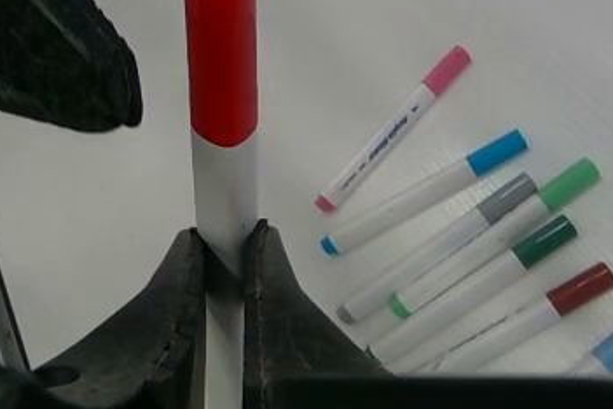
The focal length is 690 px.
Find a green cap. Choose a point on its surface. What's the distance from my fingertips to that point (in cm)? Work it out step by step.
Where the fingertips would meet: at (232, 243), depth ≈ 14.9 cm
Green cap: at (577, 179), depth ≈ 33.3 cm
Ahead = object depth − fingertip depth = 33.3 − 14.9 = 18.4 cm
Right of the fingertips ≈ 16.1 cm
Down from the fingertips ≈ -0.7 cm
Total distance = √(ahead² + right² + down²) = √(18.4² + 16.1² + (-0.7)²) = 24.5 cm
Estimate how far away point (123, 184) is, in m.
0.49
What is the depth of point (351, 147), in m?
0.41
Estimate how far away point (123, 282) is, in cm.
45.4
